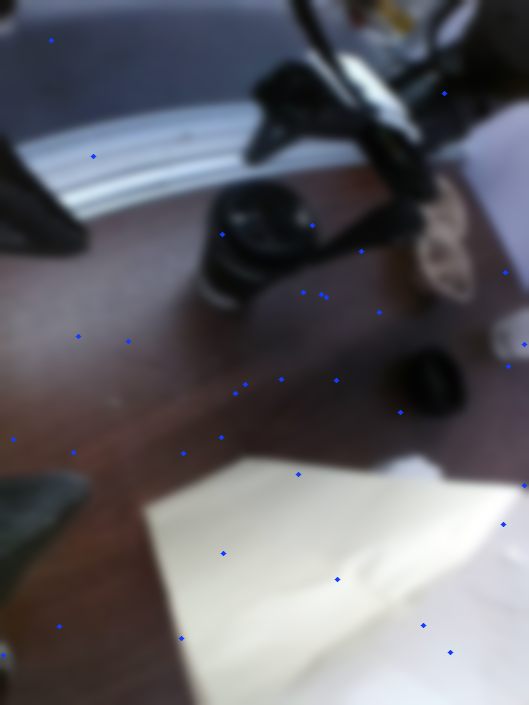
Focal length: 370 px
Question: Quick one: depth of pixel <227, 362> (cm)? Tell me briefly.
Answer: 35.6 centimetres or so.

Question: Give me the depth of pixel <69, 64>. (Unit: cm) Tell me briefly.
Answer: Approximately 34.9 centimetres.

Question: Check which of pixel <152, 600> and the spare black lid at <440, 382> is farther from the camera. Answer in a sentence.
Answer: The more distant is the spare black lid at <440, 382>.

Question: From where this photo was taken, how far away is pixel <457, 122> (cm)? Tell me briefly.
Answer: Looks like 17.3 centimetres.

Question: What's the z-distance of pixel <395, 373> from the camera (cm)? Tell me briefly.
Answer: About 43.1 centimetres from the camera.

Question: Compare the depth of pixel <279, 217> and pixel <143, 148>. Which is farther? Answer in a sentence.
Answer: Pixel <143, 148> is the more distant one.

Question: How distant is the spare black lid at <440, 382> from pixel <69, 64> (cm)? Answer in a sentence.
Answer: They're about 65.7 centimetres apart.

